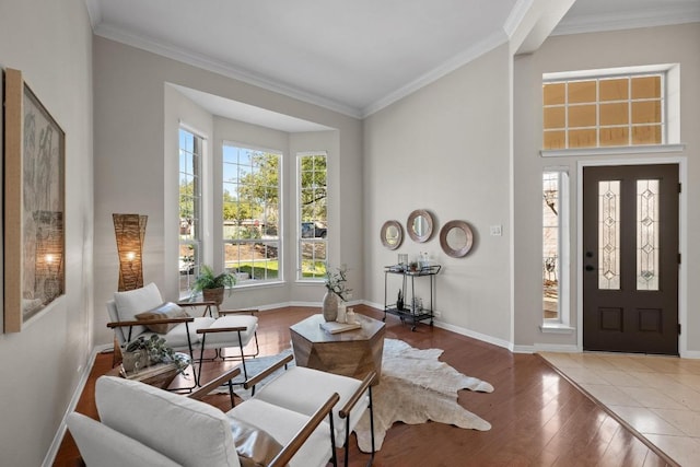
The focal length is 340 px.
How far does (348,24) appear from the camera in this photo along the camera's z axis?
12.4 ft

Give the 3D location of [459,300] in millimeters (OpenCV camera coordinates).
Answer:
(1461, 887, 4492)

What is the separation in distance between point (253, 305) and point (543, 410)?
4.37 metres

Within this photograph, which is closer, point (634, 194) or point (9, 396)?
point (9, 396)

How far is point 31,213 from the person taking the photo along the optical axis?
1.65m

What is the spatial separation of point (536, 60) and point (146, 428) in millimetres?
4699

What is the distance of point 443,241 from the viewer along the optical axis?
4676 millimetres

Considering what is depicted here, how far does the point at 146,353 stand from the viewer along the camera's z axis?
2.31 metres

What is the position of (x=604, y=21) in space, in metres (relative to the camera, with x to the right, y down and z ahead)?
(2.76, -2.30, 3.67)

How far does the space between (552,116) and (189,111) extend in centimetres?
468

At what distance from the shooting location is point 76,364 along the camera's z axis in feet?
8.86

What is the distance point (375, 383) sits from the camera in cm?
285

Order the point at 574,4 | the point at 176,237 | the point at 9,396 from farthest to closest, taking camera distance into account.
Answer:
the point at 176,237
the point at 574,4
the point at 9,396

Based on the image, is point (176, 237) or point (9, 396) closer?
point (9, 396)

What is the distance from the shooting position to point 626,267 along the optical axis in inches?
146

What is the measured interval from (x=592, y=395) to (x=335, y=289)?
7.67ft

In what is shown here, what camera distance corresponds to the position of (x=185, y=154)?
4.83 meters

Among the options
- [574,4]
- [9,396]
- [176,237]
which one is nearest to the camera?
[9,396]

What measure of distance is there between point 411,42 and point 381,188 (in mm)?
2354

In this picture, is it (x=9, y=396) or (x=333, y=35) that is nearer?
(x=9, y=396)

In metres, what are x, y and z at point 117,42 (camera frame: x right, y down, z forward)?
(-2.64, -2.17, 3.84)

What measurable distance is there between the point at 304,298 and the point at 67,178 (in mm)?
4137

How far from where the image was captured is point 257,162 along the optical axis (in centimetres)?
588
